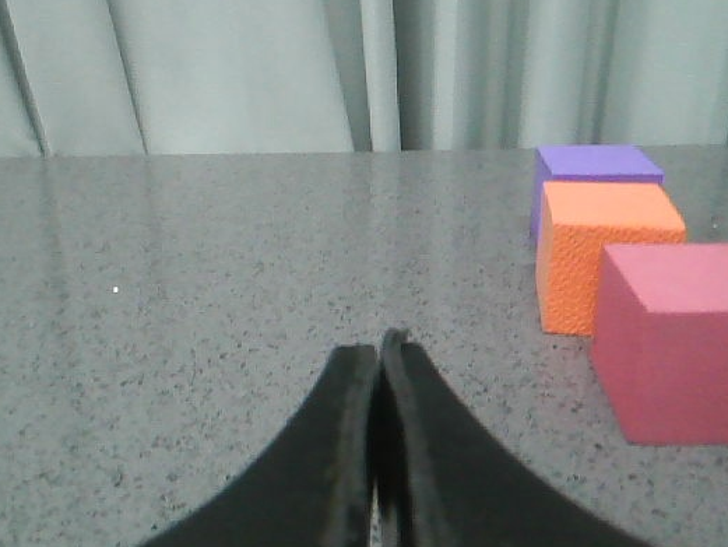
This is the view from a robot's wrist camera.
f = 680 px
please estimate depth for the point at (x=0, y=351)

0.343 metres

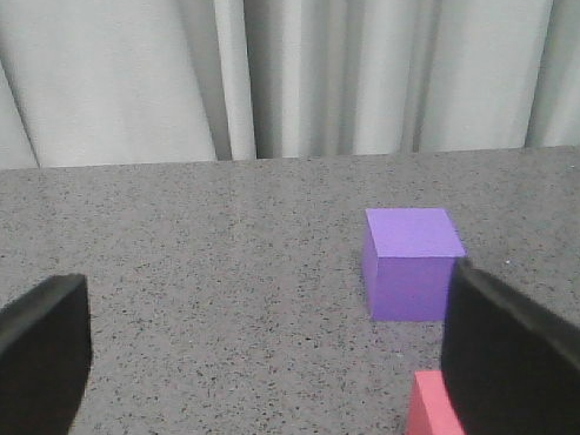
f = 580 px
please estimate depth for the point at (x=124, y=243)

0.512 metres

